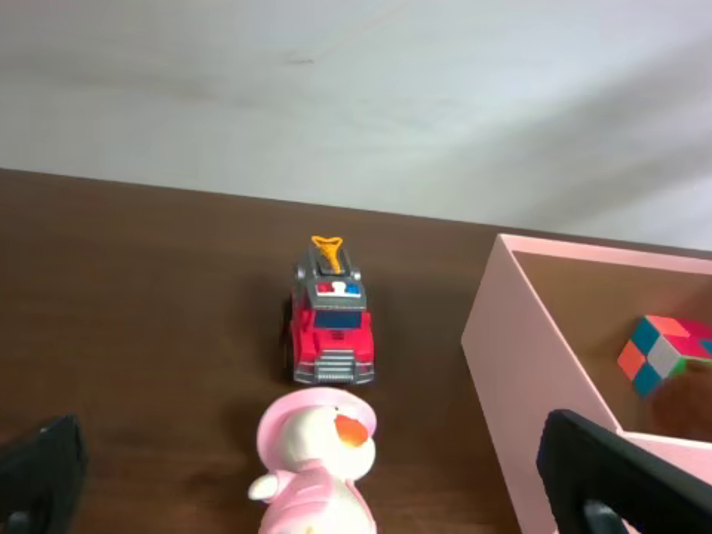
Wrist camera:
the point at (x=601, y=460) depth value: 7.9 centimeters
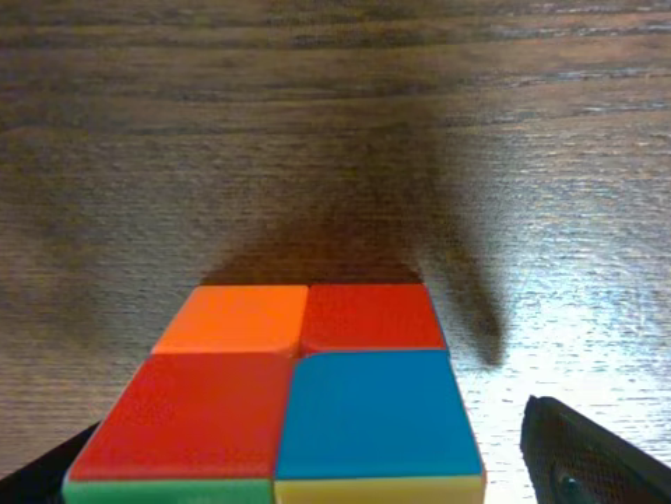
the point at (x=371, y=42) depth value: 7.9 centimeters
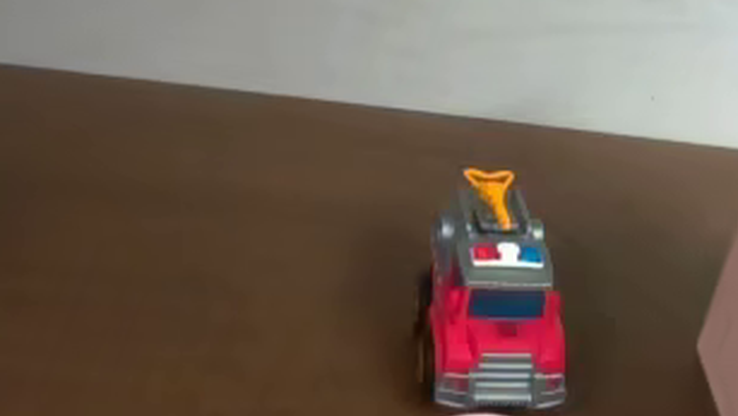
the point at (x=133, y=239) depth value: 45.3 centimeters
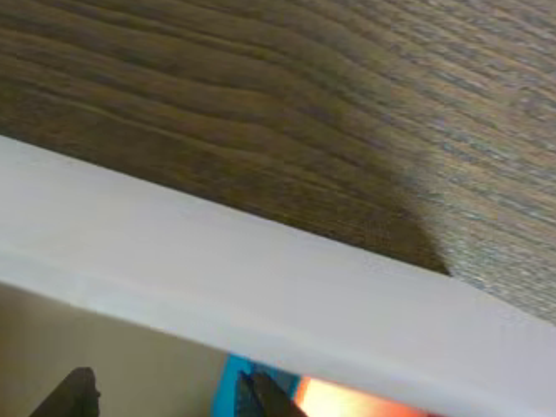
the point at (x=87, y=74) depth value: 13.1 centimeters
